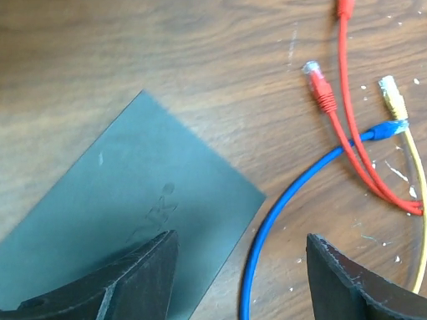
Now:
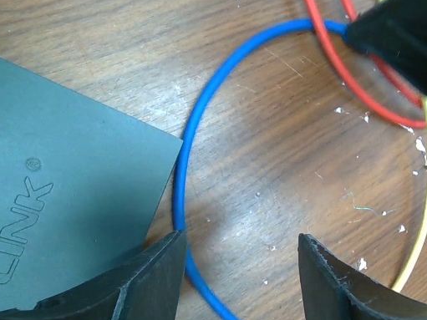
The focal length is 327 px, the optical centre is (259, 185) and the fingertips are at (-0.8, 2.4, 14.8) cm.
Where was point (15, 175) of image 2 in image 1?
[155, 194]
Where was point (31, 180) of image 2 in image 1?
[164, 199]
